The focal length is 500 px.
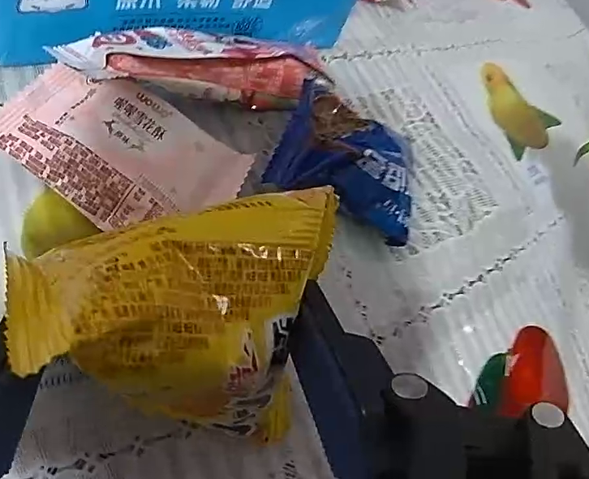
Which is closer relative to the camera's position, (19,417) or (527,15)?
(19,417)

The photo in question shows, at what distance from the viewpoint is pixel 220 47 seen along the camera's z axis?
0.525 feet

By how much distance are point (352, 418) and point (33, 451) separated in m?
0.086

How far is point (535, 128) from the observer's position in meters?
0.283

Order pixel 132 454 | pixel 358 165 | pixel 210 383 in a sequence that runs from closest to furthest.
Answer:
pixel 210 383, pixel 132 454, pixel 358 165

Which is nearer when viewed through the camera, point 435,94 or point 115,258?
point 115,258

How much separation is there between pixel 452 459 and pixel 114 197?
0.374ft

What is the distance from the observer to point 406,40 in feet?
0.859

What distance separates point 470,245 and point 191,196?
0.125 metres

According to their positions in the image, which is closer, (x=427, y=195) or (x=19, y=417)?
(x=19, y=417)

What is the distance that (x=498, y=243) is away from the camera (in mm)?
219

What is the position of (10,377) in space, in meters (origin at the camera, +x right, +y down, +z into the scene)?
(-0.050, 0.027, 0.079)

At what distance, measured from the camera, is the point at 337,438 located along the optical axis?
0.088m

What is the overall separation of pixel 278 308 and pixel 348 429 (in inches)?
1.25

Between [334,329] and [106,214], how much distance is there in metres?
0.080

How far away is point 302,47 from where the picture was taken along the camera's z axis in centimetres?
20.1

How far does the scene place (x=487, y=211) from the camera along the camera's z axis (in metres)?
0.224

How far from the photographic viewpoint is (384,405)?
8.3cm

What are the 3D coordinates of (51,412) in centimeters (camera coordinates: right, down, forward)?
(-6.1, 4.9, 11.7)

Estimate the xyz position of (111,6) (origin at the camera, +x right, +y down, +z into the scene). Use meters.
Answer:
(-0.061, -0.080, 0.149)

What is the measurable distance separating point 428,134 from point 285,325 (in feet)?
0.515

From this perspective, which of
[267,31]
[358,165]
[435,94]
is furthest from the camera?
[435,94]

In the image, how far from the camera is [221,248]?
0.327 feet
